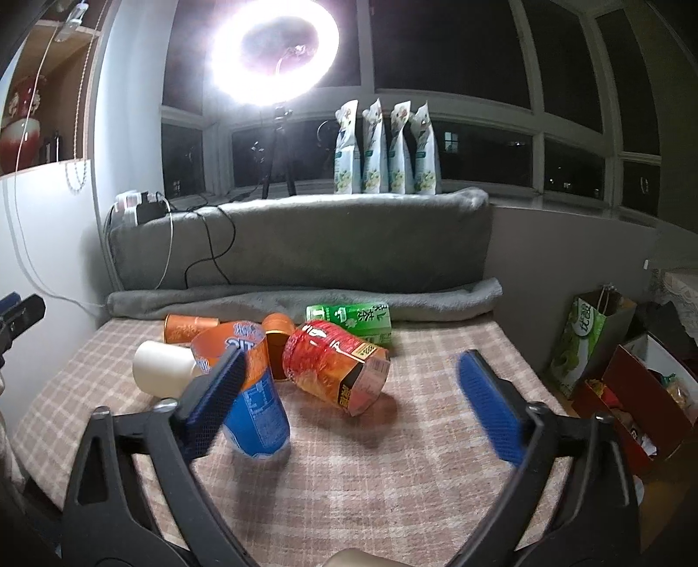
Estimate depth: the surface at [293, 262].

~18.1 inches.

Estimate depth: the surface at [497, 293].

~15.5 inches.

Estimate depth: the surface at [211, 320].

~14.0 inches.

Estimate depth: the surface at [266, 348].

~7.6 inches.

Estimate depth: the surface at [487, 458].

~7.3 inches.

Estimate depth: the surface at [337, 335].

~10.7 inches.

